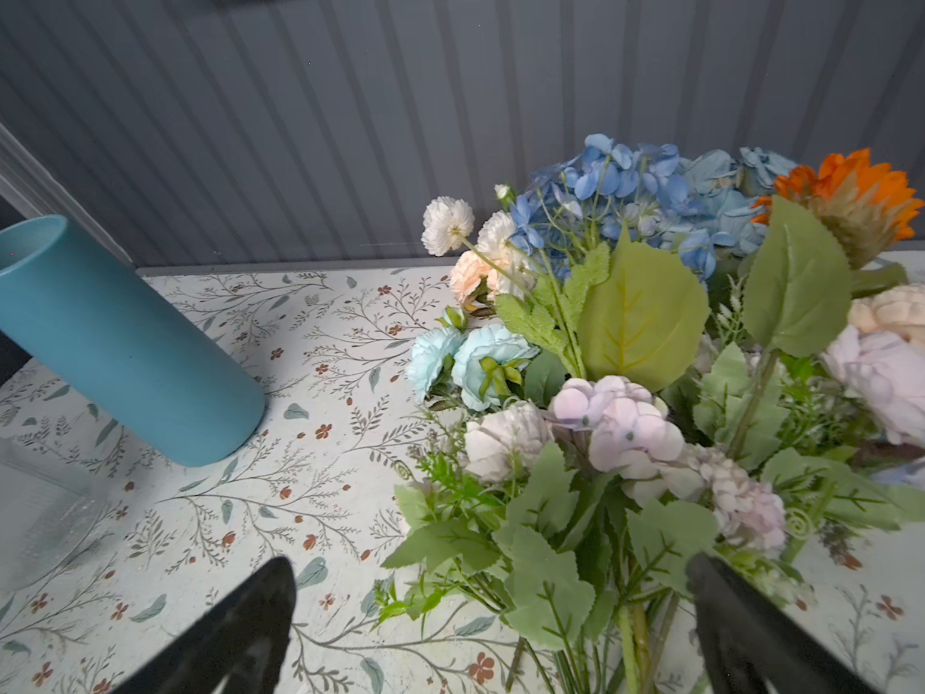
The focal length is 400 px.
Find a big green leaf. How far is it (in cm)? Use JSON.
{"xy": [799, 285], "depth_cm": 24.9}
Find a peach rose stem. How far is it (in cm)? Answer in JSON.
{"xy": [671, 607], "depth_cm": 24.3}
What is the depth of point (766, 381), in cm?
25.2
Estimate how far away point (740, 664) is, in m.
0.08
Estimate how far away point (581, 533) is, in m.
0.21
